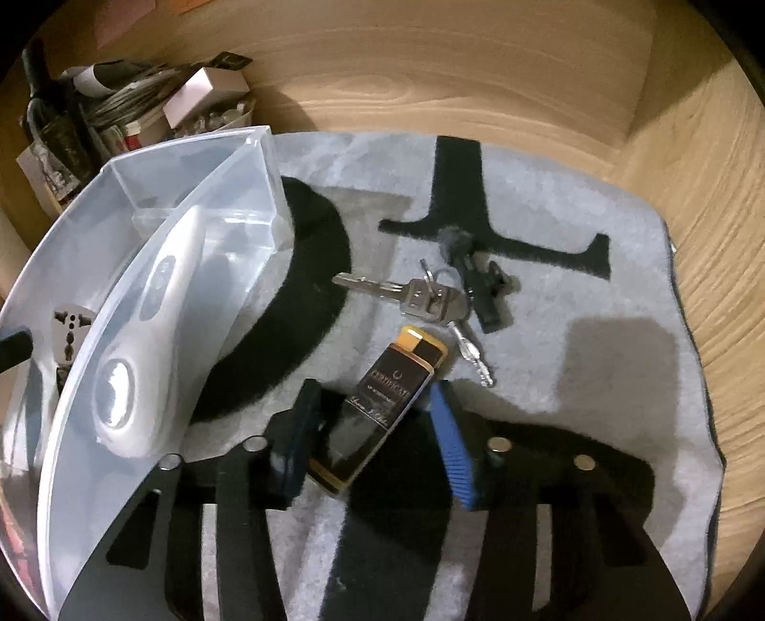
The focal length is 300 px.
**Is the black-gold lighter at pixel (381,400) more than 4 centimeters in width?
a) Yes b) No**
b

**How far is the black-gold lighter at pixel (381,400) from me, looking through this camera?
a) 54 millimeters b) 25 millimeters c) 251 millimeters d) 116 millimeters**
d

